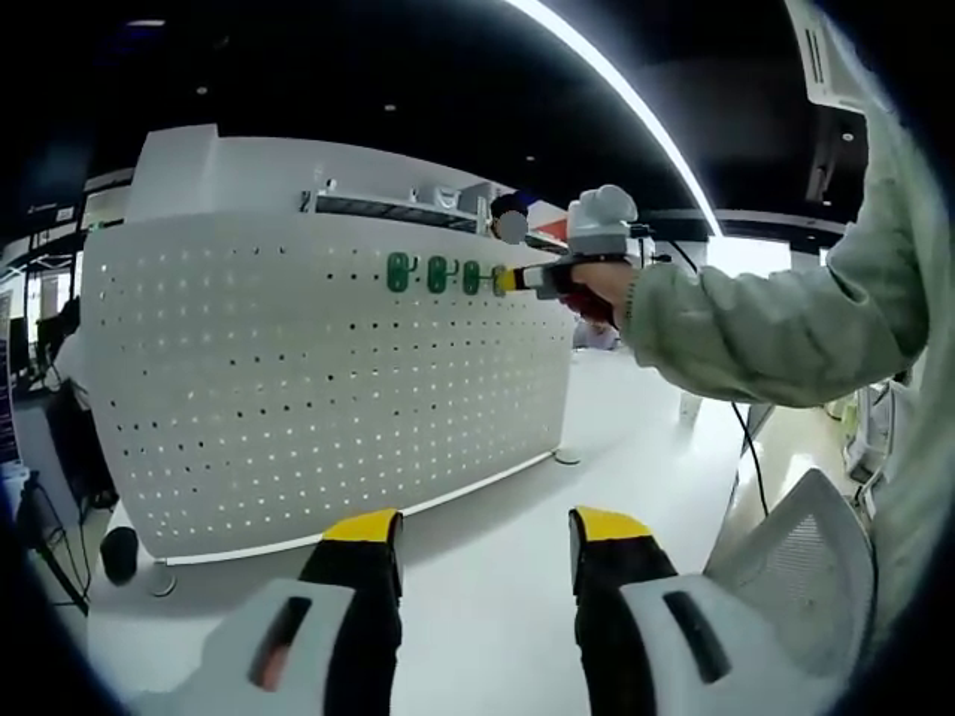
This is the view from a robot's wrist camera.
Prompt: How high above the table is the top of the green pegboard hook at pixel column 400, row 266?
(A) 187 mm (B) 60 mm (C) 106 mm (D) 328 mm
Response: (D)

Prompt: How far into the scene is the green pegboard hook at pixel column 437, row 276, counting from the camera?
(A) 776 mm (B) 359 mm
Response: (B)

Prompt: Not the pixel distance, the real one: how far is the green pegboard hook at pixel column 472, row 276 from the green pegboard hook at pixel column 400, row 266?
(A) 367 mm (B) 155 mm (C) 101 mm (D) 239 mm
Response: (C)

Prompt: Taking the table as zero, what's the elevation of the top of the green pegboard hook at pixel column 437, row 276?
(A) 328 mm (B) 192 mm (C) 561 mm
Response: (A)

